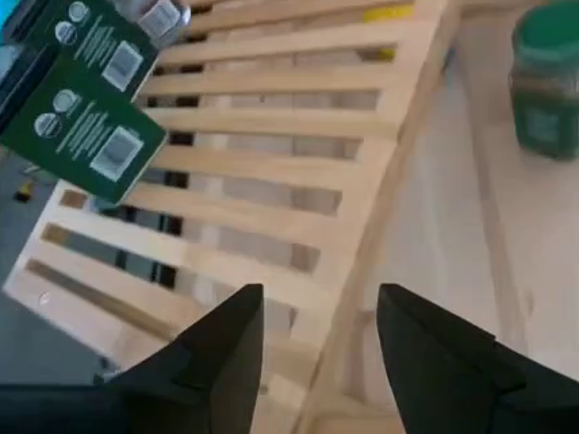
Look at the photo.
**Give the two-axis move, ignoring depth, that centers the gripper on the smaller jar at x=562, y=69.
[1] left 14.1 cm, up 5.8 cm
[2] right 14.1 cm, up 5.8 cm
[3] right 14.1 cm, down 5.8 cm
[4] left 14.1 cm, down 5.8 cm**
[2]

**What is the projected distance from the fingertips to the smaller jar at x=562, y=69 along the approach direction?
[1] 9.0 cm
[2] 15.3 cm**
[2]

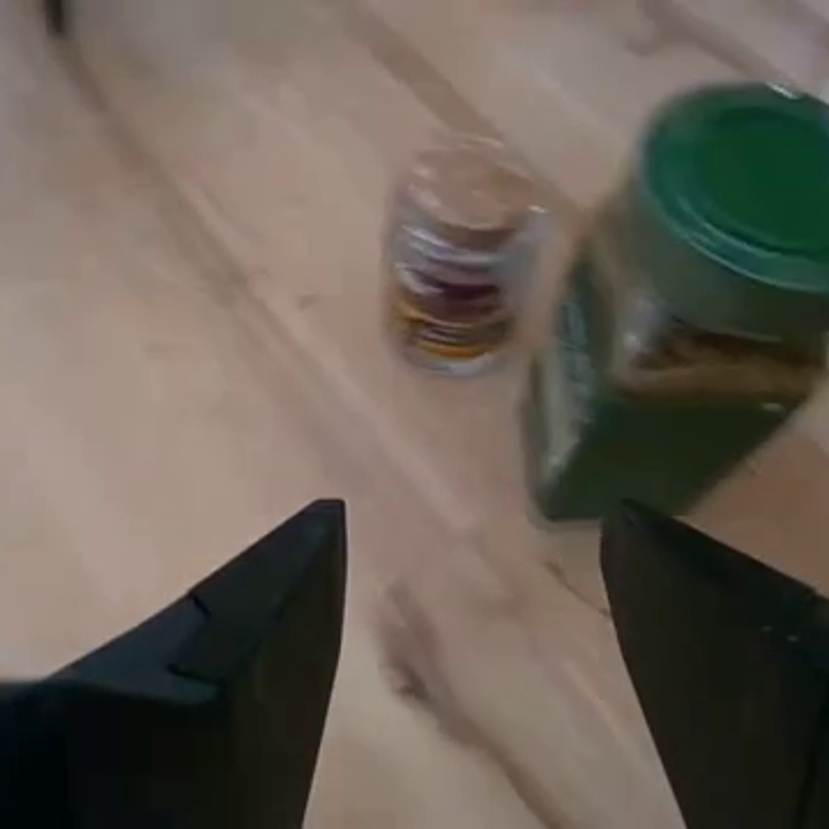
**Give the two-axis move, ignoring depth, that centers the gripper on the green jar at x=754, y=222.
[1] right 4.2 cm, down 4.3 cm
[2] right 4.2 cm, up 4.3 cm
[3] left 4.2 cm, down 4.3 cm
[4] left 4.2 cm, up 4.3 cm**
[2]

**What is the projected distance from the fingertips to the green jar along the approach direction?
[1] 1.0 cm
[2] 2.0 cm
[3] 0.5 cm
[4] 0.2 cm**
[2]

